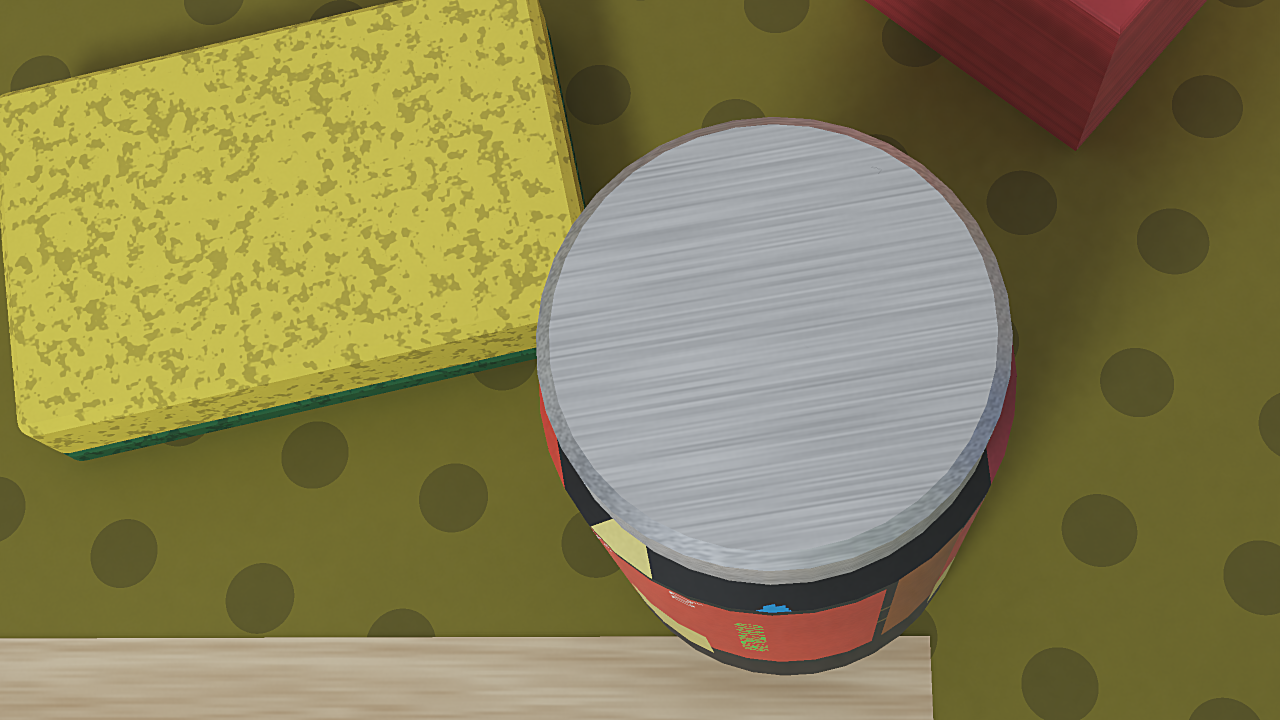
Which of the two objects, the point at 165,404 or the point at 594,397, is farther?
the point at 165,404

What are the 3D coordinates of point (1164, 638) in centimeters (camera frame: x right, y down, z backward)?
(9.7, 5.1, -29.5)

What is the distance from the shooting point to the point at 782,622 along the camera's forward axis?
22.1 cm

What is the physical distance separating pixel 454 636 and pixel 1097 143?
162 millimetres

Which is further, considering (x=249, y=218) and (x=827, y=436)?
(x=249, y=218)

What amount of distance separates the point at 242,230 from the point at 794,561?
0.160m

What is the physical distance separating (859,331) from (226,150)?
6.48 inches

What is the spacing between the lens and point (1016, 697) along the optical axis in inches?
11.59

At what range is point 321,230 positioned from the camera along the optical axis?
1.015 feet

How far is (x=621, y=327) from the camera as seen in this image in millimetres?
203

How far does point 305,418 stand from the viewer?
1.064 ft

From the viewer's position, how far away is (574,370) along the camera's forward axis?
0.662ft

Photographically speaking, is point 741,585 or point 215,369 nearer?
point 741,585

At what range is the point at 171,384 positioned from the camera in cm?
30.3

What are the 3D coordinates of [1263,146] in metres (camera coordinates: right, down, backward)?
(0.125, -0.043, -0.320)

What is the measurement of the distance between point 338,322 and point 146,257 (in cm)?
4.2

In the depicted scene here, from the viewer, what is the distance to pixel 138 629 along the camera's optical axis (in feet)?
1.035
